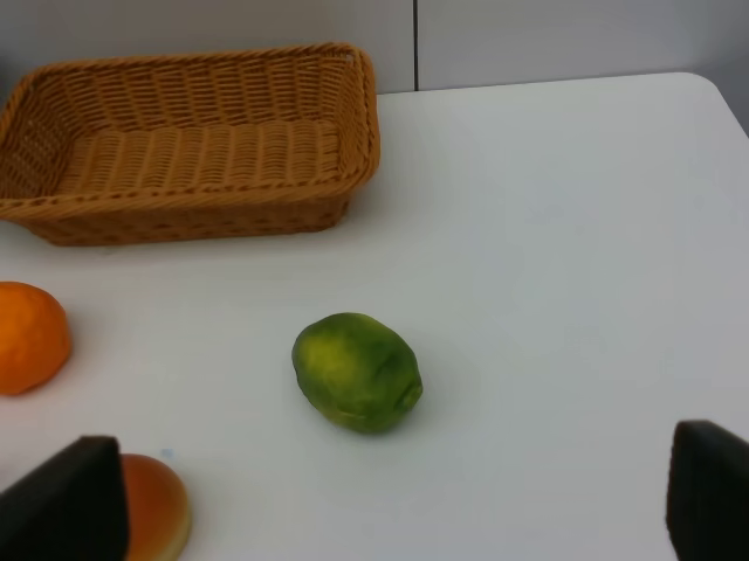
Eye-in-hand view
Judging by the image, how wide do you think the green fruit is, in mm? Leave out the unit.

78

